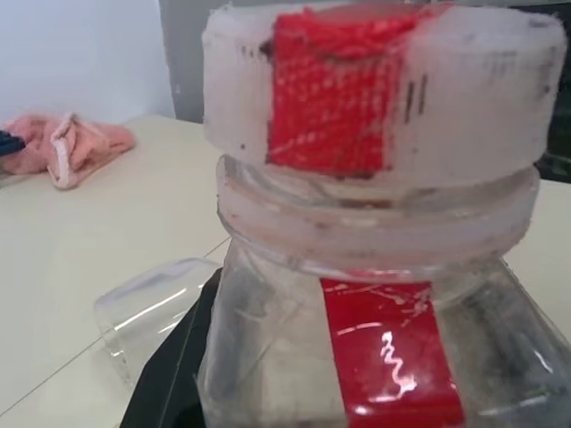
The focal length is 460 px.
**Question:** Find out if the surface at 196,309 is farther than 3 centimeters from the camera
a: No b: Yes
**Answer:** b

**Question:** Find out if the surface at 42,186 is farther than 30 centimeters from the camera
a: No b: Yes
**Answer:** b

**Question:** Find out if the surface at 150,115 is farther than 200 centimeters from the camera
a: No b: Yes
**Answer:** a

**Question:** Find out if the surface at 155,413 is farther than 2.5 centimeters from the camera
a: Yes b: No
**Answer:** a

